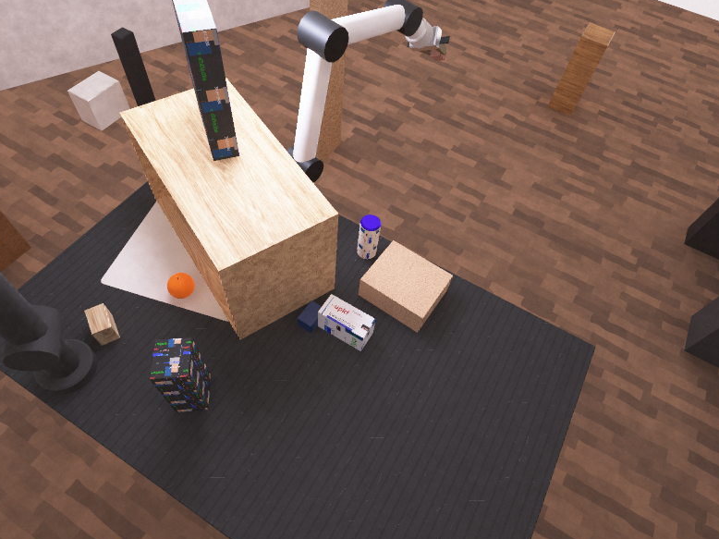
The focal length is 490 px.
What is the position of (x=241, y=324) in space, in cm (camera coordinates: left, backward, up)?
(27.1, -112.0, -12.8)

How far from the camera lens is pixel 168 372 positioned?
2.979ft

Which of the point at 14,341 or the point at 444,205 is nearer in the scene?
the point at 14,341

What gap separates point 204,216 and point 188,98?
376 mm

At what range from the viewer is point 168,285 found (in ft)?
3.88

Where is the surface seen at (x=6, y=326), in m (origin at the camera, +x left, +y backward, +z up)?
(0.617, -0.854, -0.100)

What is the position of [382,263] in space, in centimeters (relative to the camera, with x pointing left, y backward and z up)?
(-5.7, -122.7, 1.4)

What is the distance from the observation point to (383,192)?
2715mm

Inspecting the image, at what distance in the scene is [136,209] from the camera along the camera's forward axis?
4.466 feet

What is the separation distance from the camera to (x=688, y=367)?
7.407 ft

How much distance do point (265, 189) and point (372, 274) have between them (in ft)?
1.13

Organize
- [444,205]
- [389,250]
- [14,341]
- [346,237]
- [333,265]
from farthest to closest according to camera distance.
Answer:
1. [444,205]
2. [346,237]
3. [389,250]
4. [333,265]
5. [14,341]

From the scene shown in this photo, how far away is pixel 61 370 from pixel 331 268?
619mm

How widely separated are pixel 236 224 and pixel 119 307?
443 mm

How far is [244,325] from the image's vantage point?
1.13m

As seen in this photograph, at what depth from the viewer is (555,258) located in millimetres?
2550

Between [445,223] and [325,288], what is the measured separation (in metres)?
1.52

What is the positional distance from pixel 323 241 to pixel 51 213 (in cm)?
206.7

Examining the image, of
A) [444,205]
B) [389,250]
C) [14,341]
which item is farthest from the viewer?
[444,205]

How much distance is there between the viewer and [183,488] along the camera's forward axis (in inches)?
38.82

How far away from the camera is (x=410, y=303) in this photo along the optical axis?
1.17 meters

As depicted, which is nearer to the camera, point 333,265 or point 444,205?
point 333,265
